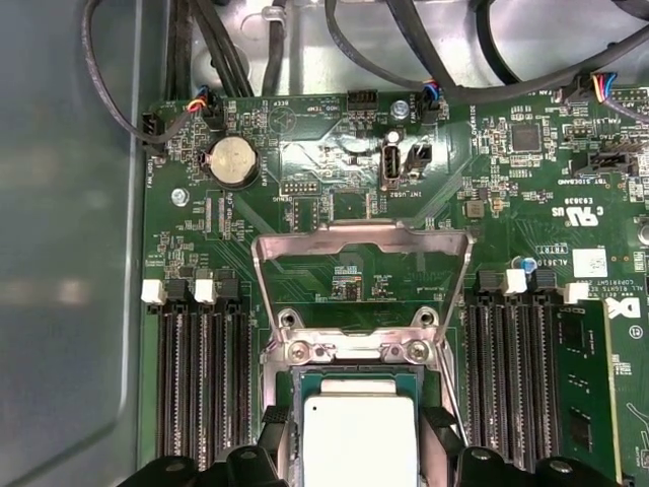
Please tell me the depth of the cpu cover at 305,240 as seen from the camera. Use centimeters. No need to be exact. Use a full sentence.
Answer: The cpu cover at 305,240 lies at roughly 17 cm from the camera.
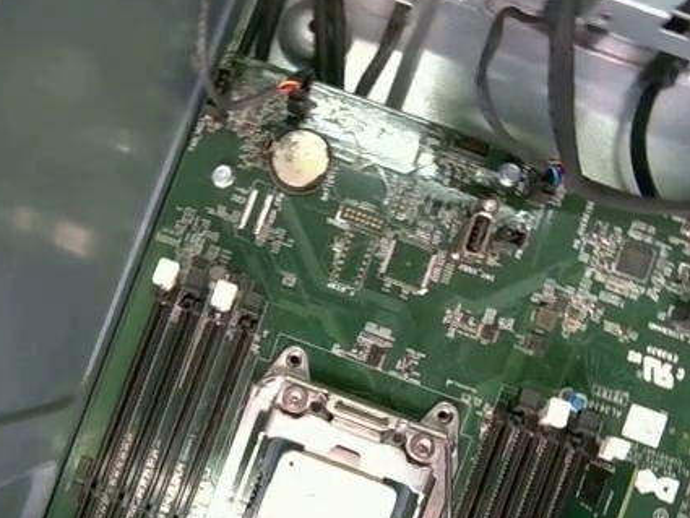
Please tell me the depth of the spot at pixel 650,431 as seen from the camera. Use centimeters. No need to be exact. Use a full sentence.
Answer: The spot at pixel 650,431 lies at roughly 23 cm from the camera.
